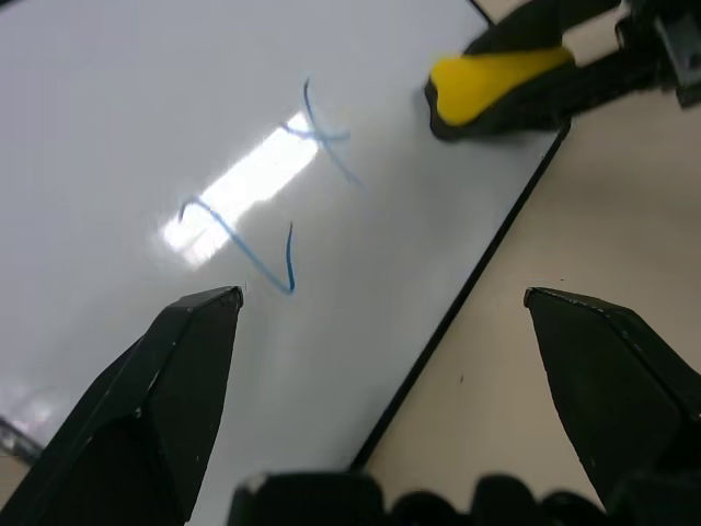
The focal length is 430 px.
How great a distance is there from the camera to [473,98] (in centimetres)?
19.9

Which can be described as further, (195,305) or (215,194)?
(215,194)

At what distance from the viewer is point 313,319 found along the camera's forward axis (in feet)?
0.612

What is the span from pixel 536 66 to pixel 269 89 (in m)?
0.124

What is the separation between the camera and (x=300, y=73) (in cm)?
21.1

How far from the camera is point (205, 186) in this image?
18.0cm

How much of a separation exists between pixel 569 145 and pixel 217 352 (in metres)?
0.246

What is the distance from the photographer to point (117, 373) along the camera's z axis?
6.3 cm

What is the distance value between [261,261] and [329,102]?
3.54 inches

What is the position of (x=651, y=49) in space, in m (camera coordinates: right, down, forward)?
(0.108, -0.078, 0.154)

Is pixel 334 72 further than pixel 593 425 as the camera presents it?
Yes

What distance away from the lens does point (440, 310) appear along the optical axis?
216 mm

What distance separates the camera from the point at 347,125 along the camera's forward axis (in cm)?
21.6

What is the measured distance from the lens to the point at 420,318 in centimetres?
20.9

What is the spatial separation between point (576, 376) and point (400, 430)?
10.8 cm

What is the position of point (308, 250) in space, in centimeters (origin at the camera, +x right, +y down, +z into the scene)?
(-1.9, -0.6, 19.2)

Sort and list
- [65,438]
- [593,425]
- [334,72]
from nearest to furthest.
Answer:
[65,438], [593,425], [334,72]

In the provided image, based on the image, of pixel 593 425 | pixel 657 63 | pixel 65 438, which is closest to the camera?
pixel 65 438

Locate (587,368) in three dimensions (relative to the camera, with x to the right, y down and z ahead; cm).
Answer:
(4.3, 1.9, 7.8)

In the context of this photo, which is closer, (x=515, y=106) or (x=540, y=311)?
(x=540, y=311)

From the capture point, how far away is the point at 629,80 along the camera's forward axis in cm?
16.1

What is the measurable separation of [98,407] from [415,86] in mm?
226

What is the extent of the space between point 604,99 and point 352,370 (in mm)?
151
